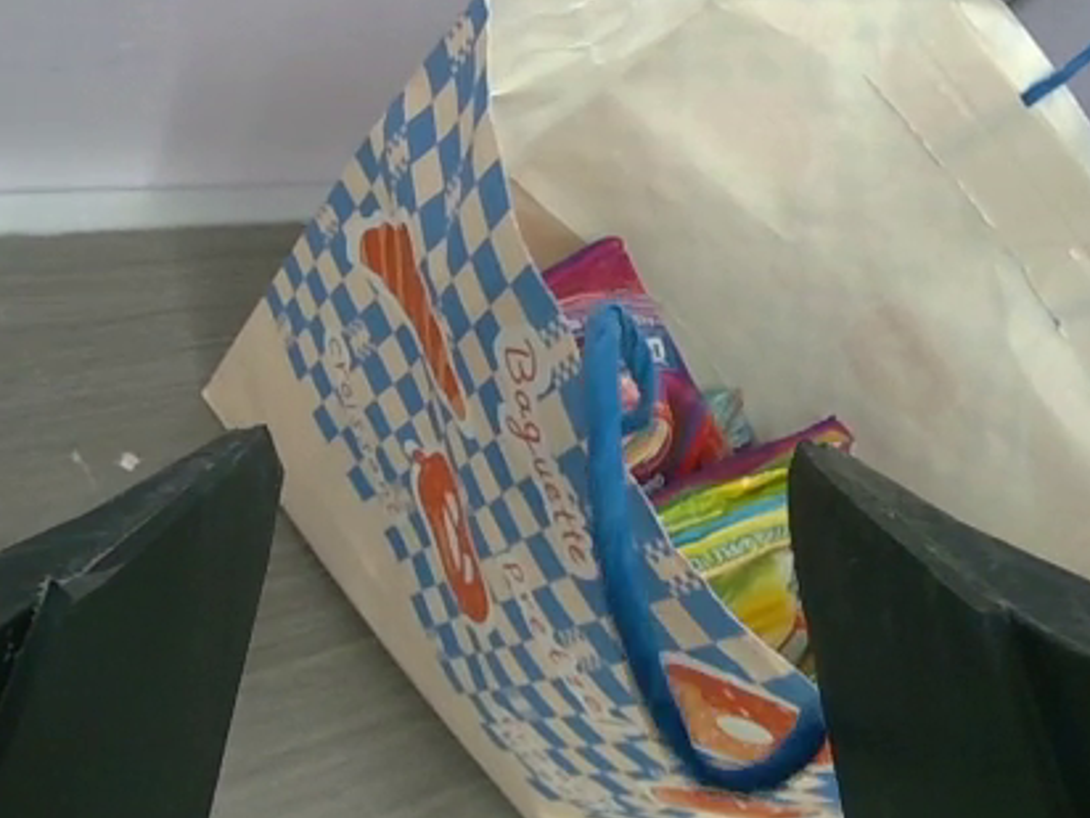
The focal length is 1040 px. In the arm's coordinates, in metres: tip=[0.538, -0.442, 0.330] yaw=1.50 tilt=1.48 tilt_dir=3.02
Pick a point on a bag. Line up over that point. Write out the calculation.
Bag: at (763, 91)
Where the gripper would land: (115, 785)
Offset right in the image ≈ 0.145 m
Offset up in the image ≈ 0.230 m
Image right, in the arm's axes = (cos(yaw), sin(yaw)) = (cos(1.50), sin(1.50)) = (0.071, 0.997)
Image up, in the arm's axes = (-sin(yaw), cos(yaw)) = (-0.997, 0.071)
Move = offset right * image right + offset up * image up = 0.145 * (0.071, 0.997) + 0.230 * (-0.997, 0.071) = (-0.219, 0.161) m
Goal = tip + move = (0.538, -0.442) + (-0.219, 0.161) = (0.319, -0.281) m
Length of the move = sqrt((-0.219)^2 + 0.161^2) = 0.272 m
Lined up before the move (within 0.02 m)? 0.272 >= 0.02, so no
